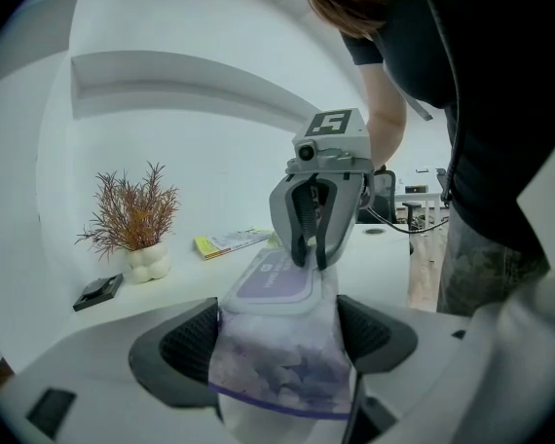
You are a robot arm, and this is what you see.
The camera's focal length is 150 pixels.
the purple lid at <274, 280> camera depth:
115 millimeters
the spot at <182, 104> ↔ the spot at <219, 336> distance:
745 millimeters
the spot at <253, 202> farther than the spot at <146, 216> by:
438 millimeters
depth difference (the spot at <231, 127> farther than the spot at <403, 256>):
389 millimeters
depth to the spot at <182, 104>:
441 millimeters
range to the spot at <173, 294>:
221 millimeters
